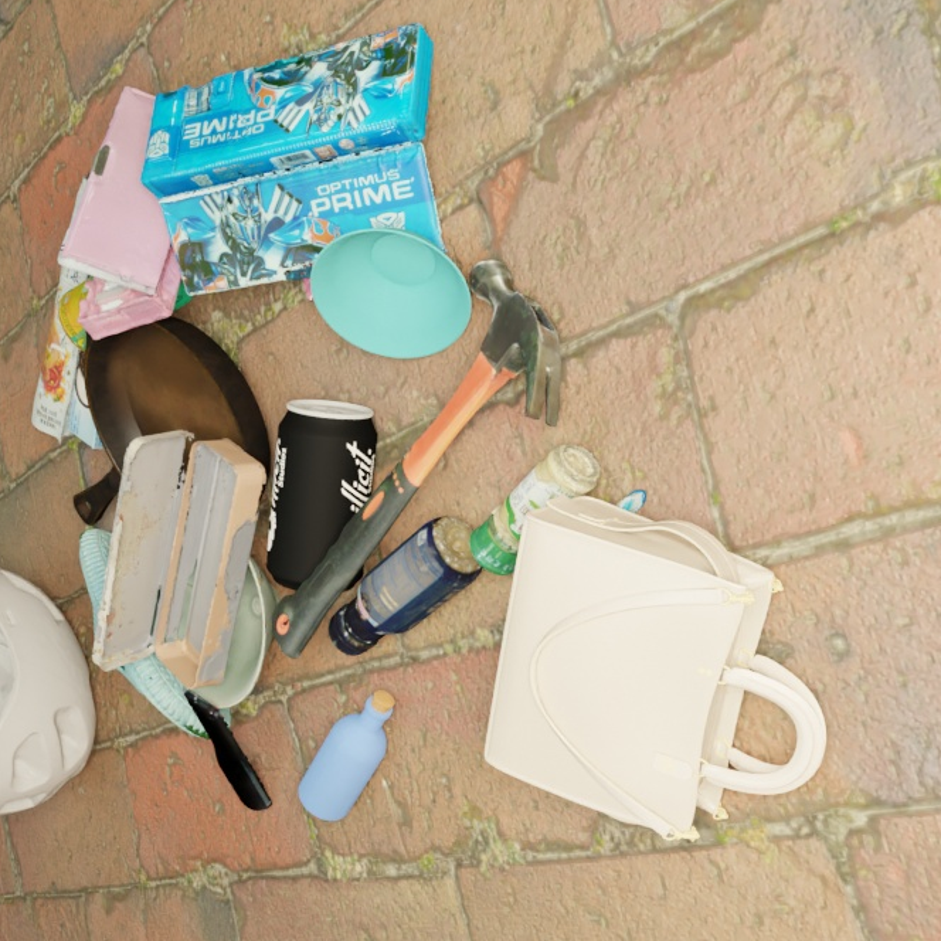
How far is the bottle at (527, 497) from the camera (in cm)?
90.0
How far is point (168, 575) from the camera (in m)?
1.054
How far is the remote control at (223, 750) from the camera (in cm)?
117.6
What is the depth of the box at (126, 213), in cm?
112.5
